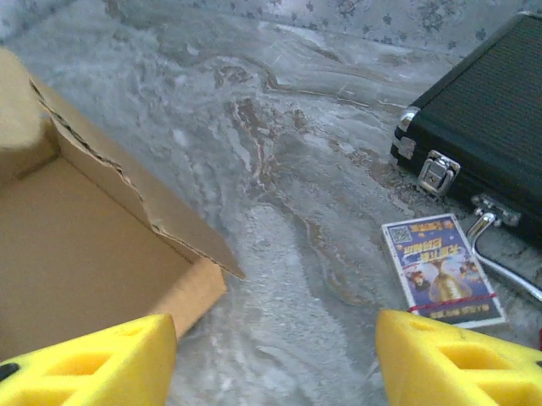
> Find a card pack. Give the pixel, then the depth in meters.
(440, 271), 0.24 metres
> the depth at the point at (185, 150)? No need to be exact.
approximately 0.37 metres
